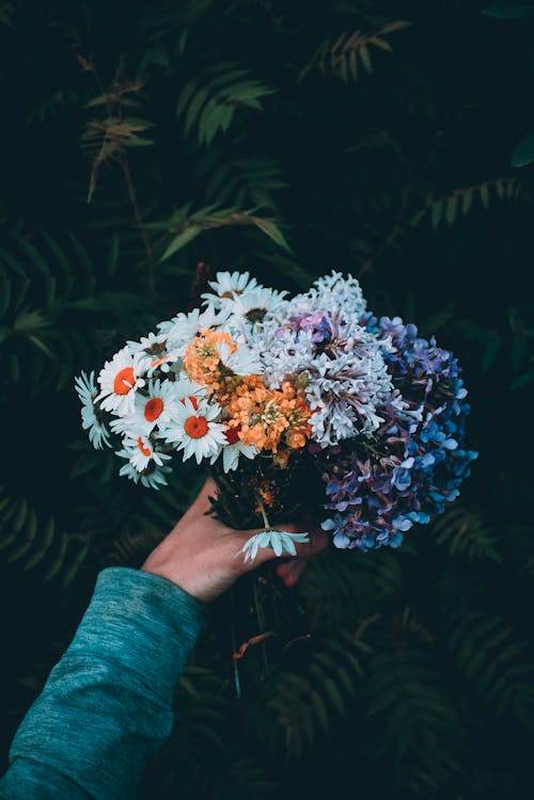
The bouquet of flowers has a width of 253 mm.
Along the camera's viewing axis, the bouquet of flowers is 488 mm out.
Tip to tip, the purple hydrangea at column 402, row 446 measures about 142 mm.
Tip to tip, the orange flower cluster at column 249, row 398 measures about 93 mm.
